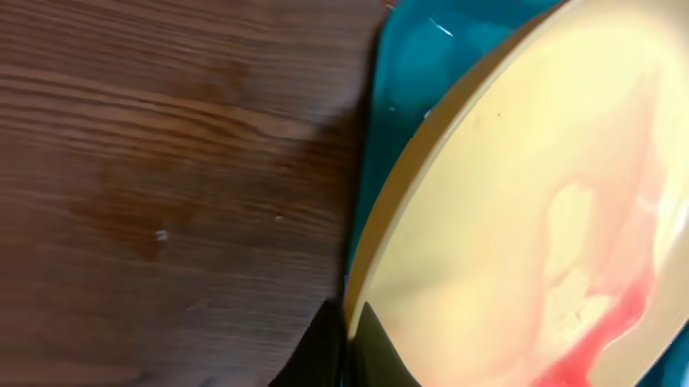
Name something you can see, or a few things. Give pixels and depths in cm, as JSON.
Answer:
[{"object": "tray", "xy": [390, 138], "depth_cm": 21.5}]

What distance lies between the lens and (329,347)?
0.067m

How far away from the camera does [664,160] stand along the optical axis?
0.124m

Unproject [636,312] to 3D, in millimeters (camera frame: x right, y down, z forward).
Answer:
(123, 50, 146)

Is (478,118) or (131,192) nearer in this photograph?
(478,118)

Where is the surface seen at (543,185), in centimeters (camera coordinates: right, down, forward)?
(6.1, -0.3, 10.8)

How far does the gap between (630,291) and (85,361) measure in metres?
0.280

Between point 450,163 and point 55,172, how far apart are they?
0.212 m

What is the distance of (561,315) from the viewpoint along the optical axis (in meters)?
0.135

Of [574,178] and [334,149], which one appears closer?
[574,178]

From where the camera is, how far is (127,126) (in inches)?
7.65

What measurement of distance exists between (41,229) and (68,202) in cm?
2.0

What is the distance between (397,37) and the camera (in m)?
0.206

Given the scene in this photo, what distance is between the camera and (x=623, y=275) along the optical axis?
0.139 m

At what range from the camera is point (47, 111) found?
0.616 feet

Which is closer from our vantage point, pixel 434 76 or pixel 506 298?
pixel 506 298

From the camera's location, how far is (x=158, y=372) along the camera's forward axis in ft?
0.680
